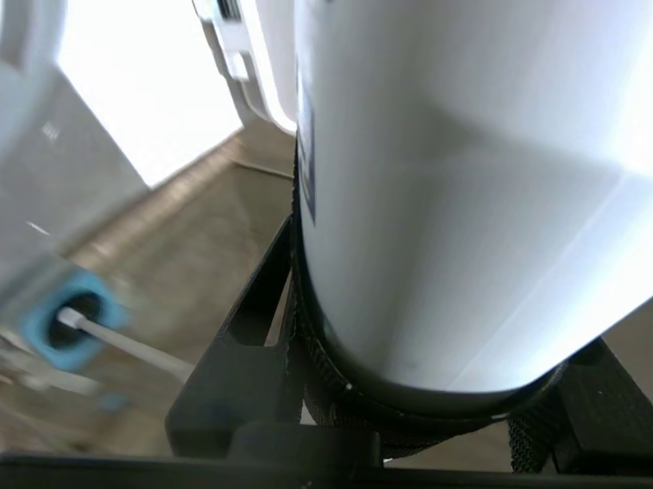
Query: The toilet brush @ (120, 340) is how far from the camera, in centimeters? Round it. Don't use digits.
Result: fifty-four centimetres
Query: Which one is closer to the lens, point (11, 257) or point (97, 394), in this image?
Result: point (11, 257)
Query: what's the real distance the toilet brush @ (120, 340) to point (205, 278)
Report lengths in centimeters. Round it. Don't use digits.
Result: thirty-nine centimetres
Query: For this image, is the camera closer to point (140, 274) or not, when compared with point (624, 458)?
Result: no
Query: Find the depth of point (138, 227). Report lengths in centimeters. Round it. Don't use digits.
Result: seventy-five centimetres
